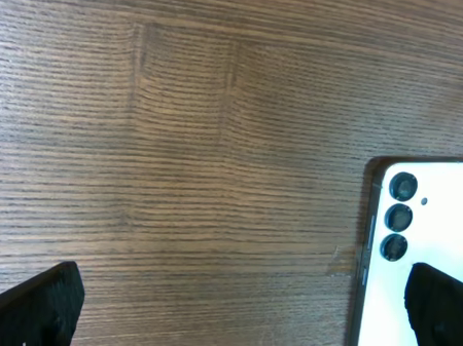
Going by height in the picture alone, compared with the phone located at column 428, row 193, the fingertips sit lower.
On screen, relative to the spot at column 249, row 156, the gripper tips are lower.
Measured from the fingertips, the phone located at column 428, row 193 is 11.8 cm away.
